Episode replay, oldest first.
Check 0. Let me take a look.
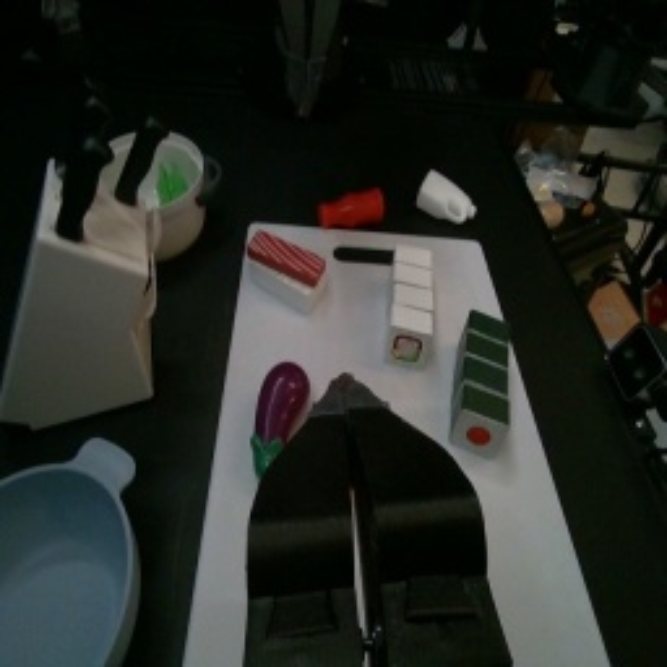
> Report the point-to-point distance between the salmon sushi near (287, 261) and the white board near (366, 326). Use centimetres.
9.3 centimetres.
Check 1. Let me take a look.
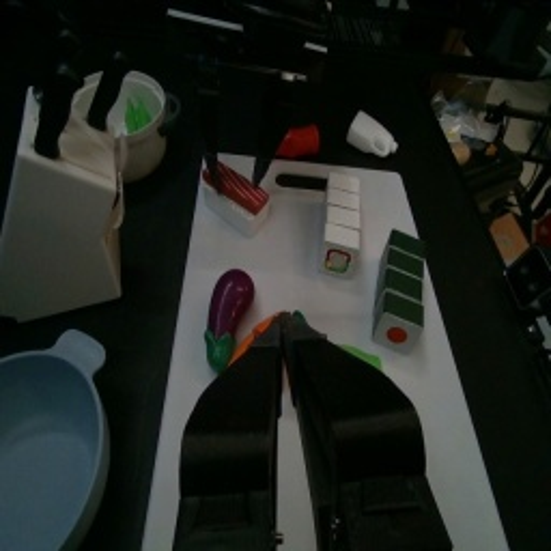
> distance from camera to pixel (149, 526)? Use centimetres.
25.0 centimetres.
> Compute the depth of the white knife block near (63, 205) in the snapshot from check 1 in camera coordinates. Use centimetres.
24.9 centimetres.
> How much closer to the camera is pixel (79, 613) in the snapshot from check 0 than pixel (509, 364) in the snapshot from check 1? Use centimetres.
10.8 centimetres.
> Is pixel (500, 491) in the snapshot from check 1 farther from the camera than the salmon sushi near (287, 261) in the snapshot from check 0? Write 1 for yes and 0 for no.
0
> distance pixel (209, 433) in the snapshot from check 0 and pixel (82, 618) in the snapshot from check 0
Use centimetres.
12.6 centimetres.
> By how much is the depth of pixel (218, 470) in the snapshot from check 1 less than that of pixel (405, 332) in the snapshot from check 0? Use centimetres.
29.6 centimetres.
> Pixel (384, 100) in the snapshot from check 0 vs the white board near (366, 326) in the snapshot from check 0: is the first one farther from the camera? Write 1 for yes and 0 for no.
1
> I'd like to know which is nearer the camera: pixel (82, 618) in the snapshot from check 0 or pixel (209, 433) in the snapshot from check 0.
Pixel (82, 618) in the snapshot from check 0.
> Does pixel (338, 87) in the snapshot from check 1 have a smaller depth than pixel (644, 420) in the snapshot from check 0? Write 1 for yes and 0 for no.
0
